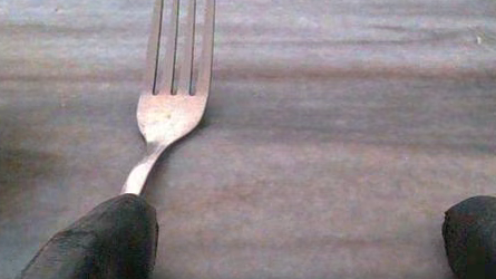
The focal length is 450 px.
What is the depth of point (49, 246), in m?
0.073
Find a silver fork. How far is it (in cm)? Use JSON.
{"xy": [171, 108], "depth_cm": 13.5}
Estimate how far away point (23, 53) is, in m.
0.165
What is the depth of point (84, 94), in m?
0.145
